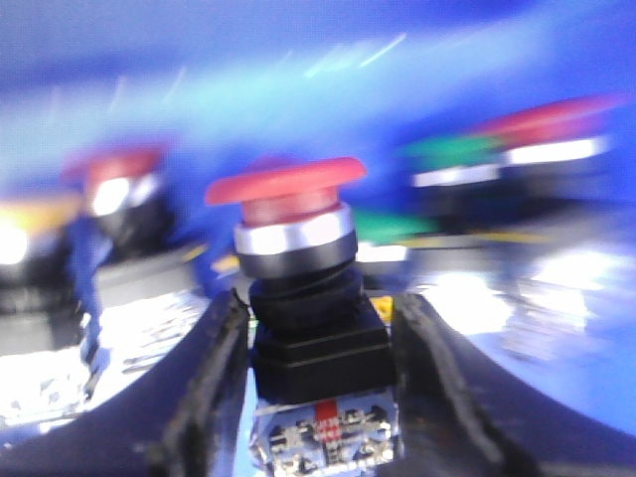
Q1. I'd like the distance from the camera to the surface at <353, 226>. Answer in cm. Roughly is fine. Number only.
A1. 11

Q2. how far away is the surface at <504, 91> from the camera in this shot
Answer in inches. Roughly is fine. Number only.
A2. 9

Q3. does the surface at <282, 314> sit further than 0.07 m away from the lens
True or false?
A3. True.

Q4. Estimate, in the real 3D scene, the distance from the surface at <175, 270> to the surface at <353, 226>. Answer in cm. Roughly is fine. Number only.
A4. 11

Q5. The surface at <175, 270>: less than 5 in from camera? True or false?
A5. False.

